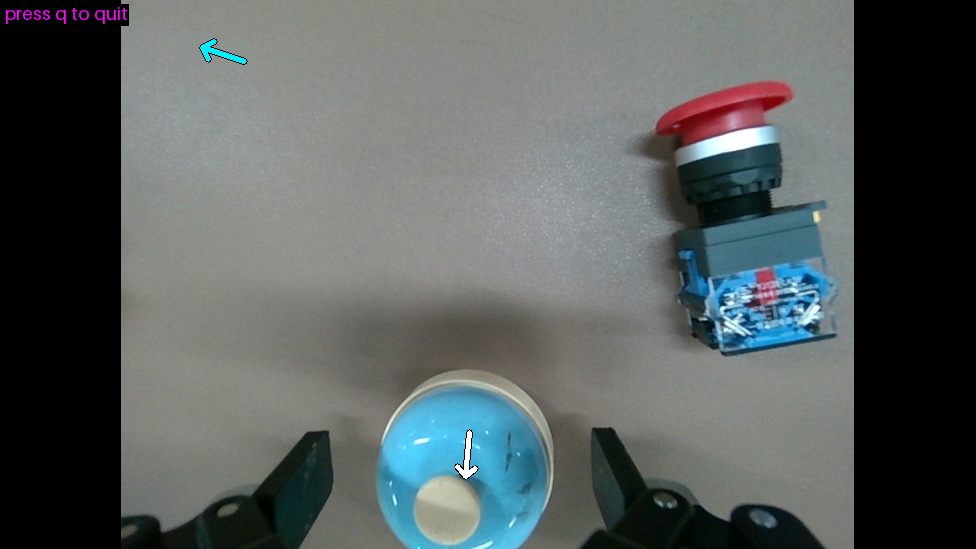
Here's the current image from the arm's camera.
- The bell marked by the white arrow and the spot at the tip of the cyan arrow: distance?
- Approx. 191 mm
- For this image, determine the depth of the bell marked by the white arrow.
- Approx. 134 mm
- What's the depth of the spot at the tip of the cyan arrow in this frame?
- Approx. 176 mm
